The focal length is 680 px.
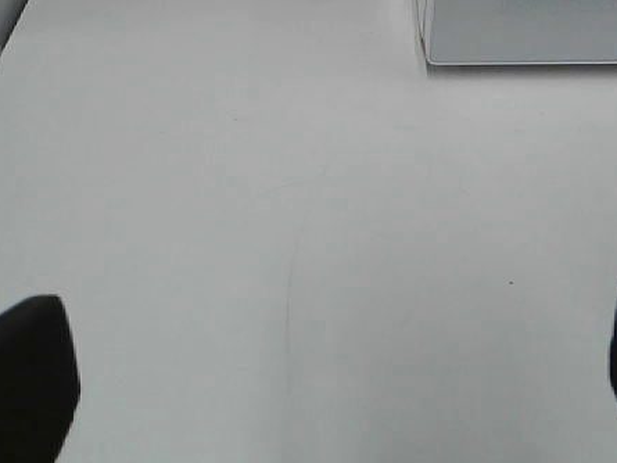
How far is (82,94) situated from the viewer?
0.535 m

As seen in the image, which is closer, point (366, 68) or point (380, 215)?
point (380, 215)

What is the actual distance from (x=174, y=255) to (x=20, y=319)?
33.5 cm

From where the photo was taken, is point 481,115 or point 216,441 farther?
point 481,115

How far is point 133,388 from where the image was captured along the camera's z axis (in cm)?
39.0

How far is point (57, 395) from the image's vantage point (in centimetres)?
11.8

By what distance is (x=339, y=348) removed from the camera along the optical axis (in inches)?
15.63

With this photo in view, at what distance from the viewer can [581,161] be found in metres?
0.469

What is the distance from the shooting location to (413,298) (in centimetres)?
41.3

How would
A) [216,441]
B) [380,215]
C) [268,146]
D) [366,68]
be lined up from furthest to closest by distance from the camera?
[366,68] > [268,146] > [380,215] > [216,441]

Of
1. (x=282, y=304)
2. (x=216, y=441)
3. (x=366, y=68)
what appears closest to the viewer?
(x=216, y=441)

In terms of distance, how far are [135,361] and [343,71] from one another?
0.896 feet

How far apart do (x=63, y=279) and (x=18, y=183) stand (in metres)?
0.093

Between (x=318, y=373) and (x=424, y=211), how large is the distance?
13.3cm

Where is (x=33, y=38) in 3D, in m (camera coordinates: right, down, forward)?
(-0.228, -0.161, 0.578)

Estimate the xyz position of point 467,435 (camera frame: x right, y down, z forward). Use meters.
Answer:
(0.084, 0.107, 0.364)

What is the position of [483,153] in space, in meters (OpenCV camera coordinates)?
(0.124, -0.056, 0.479)

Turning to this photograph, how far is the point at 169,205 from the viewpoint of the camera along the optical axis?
465 mm

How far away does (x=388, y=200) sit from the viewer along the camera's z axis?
45.9cm

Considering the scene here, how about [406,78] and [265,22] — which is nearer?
[406,78]

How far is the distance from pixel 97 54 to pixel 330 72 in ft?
0.628

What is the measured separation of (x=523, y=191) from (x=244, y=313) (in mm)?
203

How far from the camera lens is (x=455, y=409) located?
373 mm
